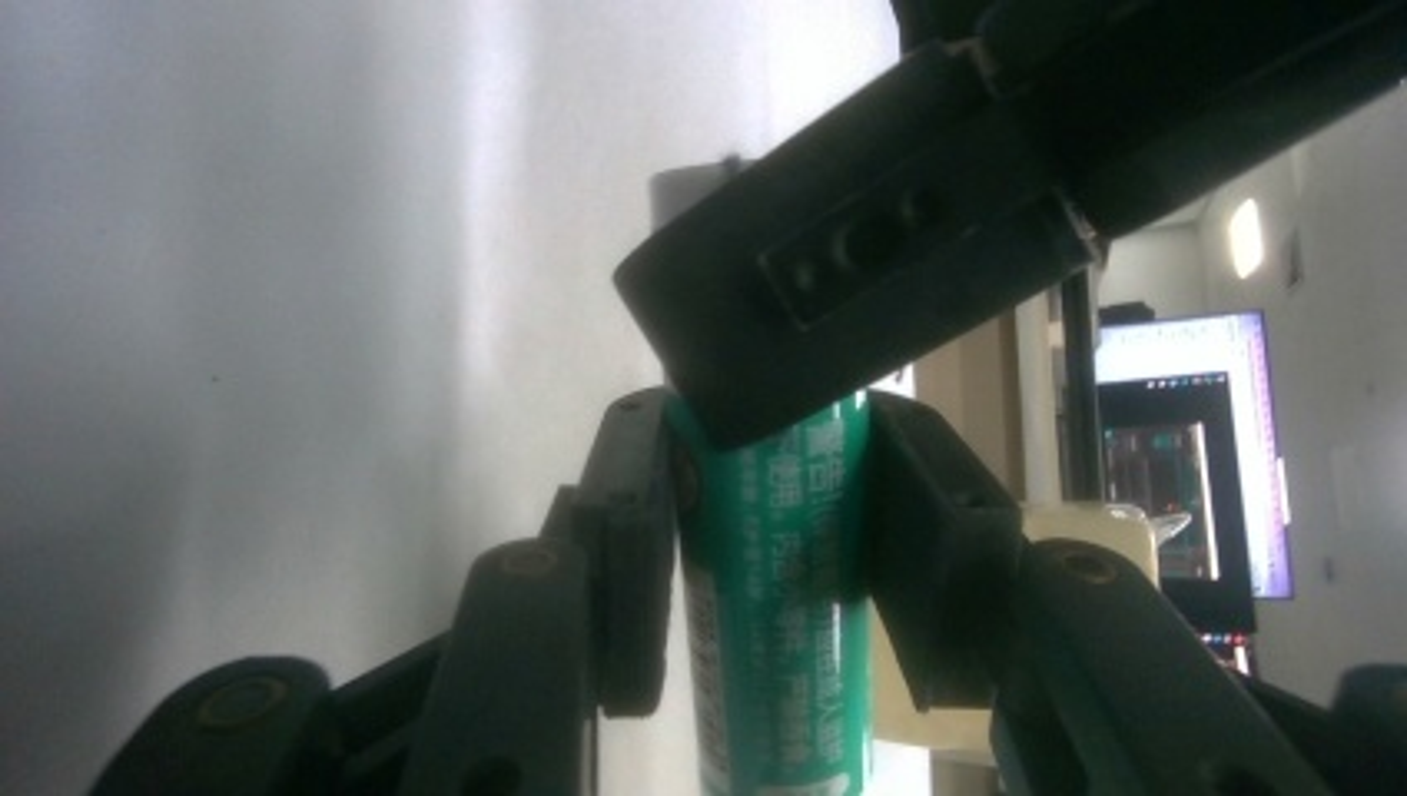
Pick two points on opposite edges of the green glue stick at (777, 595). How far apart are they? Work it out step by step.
Physical span ~ 2.1 cm
Endpoints: (687, 597), (862, 595)
Apparent span = sqrt((862 - 687)**2 + (597 - 595)**2) = 175 px
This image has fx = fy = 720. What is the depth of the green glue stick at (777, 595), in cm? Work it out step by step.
Distance from the camera = focal length * physical span / apparent span = 720 * 2.1 / 175 = 8.6 cm
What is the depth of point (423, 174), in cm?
11.1
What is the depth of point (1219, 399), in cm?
156.2
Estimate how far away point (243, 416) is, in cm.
8.5
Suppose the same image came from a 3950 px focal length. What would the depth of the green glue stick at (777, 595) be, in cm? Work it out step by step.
Distance from the camera = focal length * physical span / apparent span = 3950 * 2.1 / 175 = 47.4 cm
